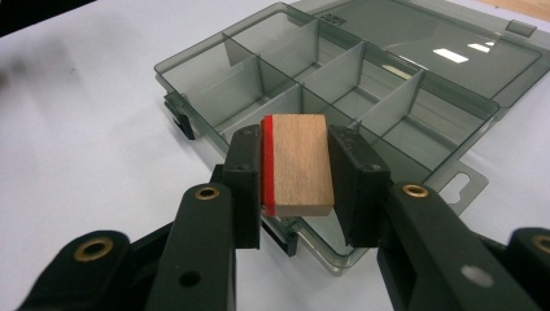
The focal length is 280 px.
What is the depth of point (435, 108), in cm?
19.1
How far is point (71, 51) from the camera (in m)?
0.328
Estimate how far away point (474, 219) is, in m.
0.162
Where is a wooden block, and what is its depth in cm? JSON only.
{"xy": [296, 178], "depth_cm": 9.5}
